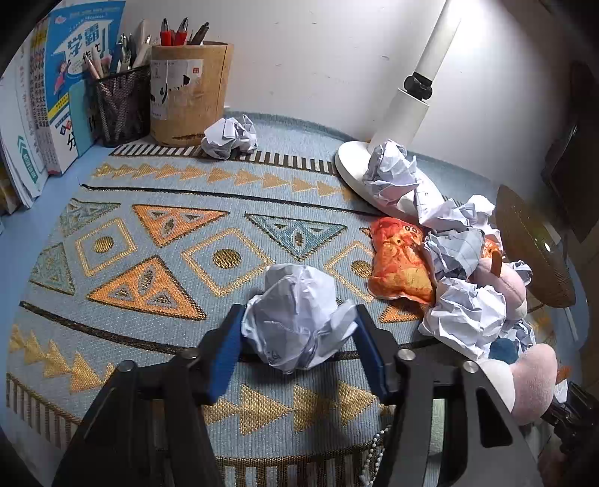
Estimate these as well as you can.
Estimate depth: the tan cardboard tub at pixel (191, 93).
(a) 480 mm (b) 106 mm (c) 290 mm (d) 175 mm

d

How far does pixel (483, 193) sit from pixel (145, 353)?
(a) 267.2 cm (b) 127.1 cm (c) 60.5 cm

c

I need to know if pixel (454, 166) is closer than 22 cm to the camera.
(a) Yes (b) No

b

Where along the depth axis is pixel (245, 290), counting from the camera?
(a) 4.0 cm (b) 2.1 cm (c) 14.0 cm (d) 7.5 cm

c

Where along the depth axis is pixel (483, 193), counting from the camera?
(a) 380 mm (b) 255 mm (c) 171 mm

a

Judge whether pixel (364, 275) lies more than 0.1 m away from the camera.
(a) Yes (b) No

a

